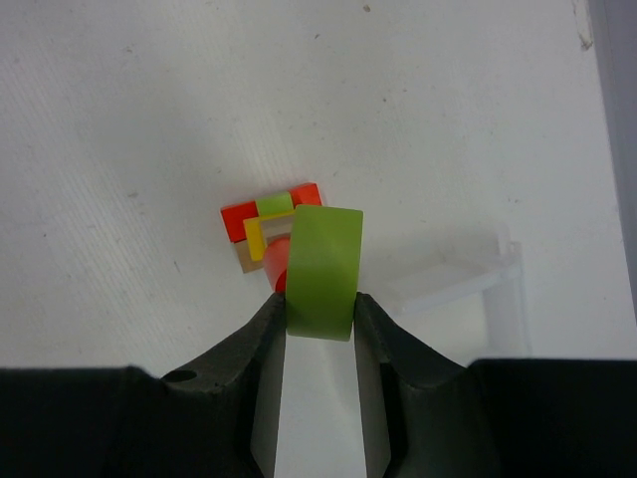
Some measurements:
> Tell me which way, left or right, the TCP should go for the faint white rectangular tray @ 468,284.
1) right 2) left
1
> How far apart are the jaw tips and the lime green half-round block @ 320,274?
0.6 inches
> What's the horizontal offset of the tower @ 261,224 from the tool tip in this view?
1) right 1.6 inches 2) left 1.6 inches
2
